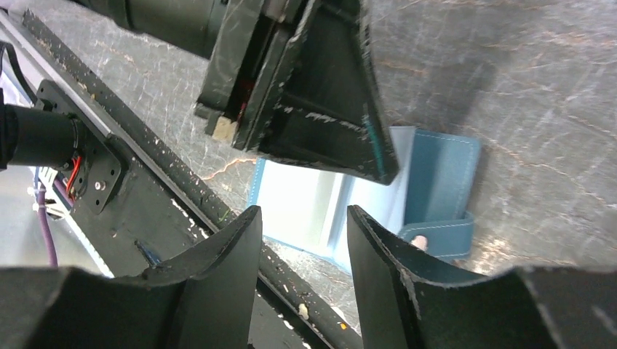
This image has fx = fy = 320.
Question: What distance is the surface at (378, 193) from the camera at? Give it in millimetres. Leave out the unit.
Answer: 190

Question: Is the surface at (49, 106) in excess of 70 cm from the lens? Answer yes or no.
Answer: no

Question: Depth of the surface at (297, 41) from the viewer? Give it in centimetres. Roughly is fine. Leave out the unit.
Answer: 11

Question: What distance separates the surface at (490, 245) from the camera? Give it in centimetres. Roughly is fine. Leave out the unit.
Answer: 19

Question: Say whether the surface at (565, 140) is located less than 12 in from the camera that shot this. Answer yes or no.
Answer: yes

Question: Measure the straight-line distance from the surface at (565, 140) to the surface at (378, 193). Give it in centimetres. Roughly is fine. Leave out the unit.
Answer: 11

